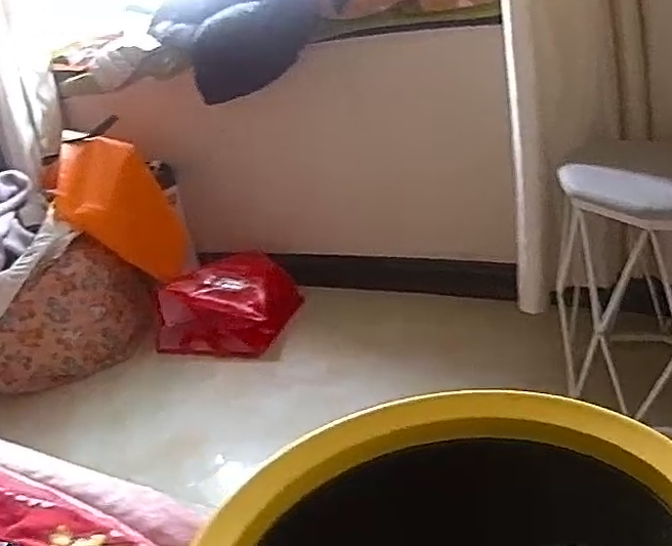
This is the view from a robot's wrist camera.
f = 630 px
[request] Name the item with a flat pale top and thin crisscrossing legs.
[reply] a stool
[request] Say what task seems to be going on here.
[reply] It isn't clear from this photo, though it may be tidying the room or picking things up off the floor.
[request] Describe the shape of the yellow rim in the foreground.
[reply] It is a smooth, rounded curve, like part of a circle or oval.
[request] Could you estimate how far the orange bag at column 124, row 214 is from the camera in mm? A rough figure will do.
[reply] 1483 mm.
